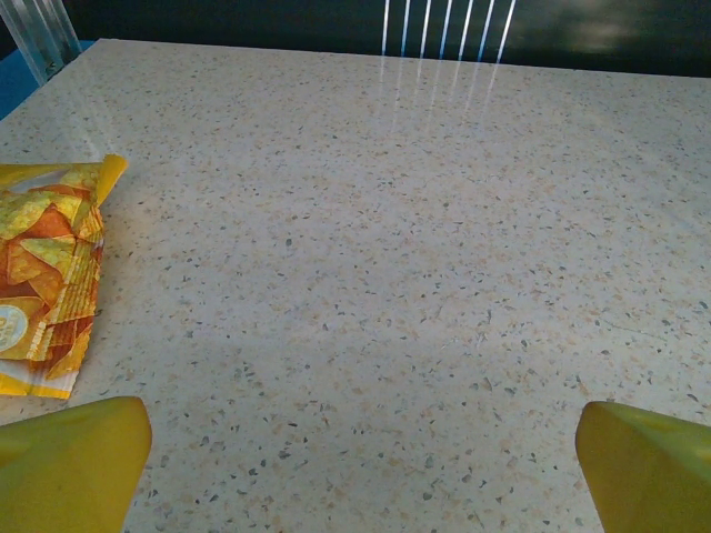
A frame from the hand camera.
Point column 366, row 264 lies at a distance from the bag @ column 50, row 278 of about 0.14 m.
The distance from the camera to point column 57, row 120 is 0.31 m.
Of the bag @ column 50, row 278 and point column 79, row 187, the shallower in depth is the bag @ column 50, row 278.
